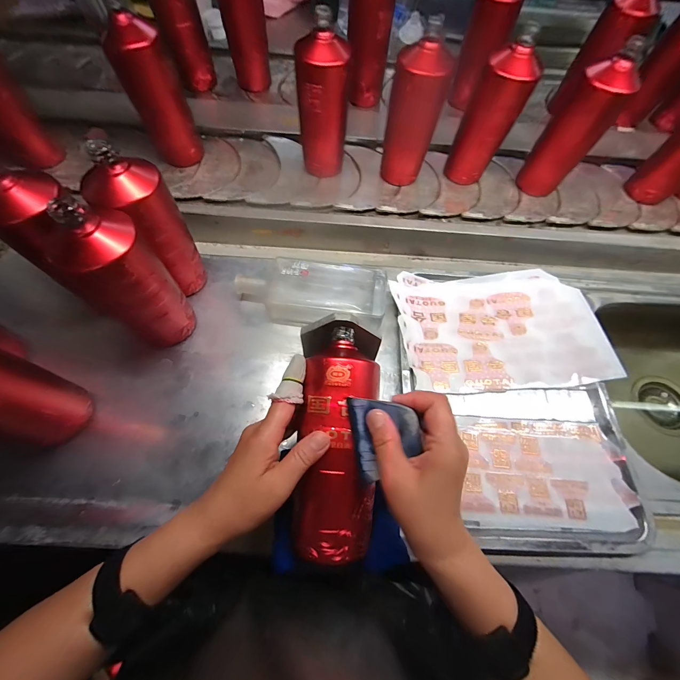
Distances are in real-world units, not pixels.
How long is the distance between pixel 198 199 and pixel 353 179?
0.28m

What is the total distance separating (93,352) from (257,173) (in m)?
0.41

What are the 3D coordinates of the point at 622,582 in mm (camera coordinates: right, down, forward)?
(793, 681, 849)

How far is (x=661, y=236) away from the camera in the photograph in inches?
21.38

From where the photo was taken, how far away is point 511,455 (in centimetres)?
39.3

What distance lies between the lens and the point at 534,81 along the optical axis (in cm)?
43.4

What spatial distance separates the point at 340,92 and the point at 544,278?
1.420 ft

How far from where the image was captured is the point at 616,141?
65.9cm

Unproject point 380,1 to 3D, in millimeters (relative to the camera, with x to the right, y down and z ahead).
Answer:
(69, -583, 520)

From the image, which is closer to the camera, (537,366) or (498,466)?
(498,466)

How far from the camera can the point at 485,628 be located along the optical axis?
0.23m

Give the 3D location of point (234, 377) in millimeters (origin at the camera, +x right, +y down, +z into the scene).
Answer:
(-148, 52, 425)

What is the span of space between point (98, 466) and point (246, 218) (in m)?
0.42

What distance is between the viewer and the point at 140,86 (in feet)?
1.49

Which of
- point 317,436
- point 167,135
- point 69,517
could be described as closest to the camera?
point 317,436

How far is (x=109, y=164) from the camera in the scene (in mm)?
318

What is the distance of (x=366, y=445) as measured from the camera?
0.27m

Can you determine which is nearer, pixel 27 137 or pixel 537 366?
pixel 537 366

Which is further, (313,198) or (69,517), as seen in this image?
(313,198)

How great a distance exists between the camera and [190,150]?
0.55 meters

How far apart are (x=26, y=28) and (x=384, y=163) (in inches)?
38.89

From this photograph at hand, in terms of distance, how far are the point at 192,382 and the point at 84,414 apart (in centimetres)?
12.9

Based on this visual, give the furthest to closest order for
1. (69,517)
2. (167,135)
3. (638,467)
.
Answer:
(167,135) > (638,467) > (69,517)
